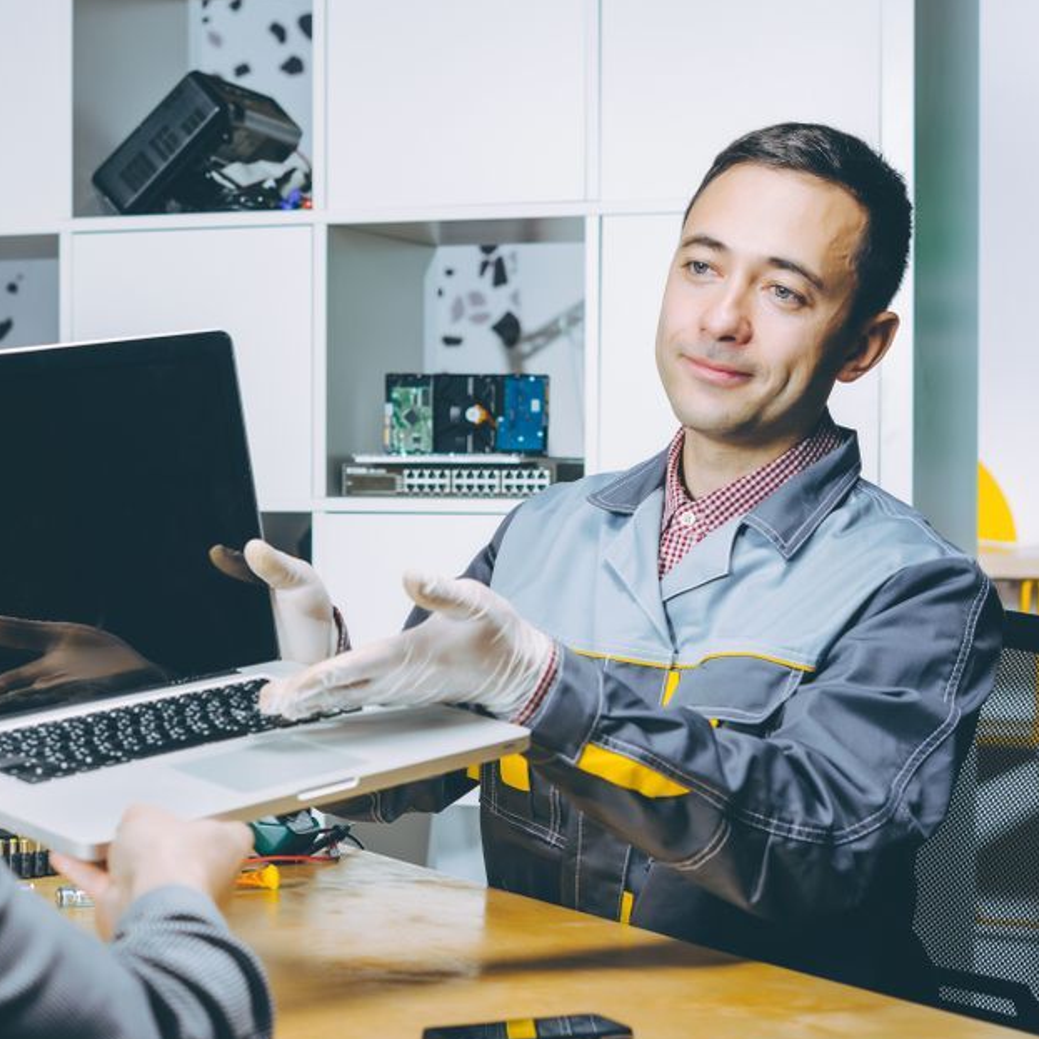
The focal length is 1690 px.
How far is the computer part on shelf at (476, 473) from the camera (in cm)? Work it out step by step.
Opposite edges: (340, 476), (580, 476)
True span ≈ 35.8 cm
Span in the image = 580 - 340 = 240 px
Depth = focal length · true span / span in the image = 1690 · 35.8 / 240 = 252.1 cm
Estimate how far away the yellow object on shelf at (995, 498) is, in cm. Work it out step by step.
Opposite edges: (982, 461), (984, 542)
True span ≈ 15.7 cm
Span in the image = √((984 - 982)² + (542 - 461)²) = 81 px
Depth = focal length · true span / span in the image = 1690 · 15.7 / 81 = 327.6 cm
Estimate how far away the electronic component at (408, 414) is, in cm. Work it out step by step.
Opposite edges: (408, 373), (408, 455)
True span ≈ 12.6 cm
Span in the image = 455 - 373 = 82 px
Depth = focal length · true span / span in the image = 1690 · 12.6 / 82 = 259.7 cm
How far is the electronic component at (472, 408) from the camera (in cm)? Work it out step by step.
Opposite edges: (466, 373), (466, 454)
True span ≈ 12.2 cm
Span in the image = 454 - 373 = 81 px
Depth = focal length · true span / span in the image = 1690 · 12.2 / 81 = 254.5 cm
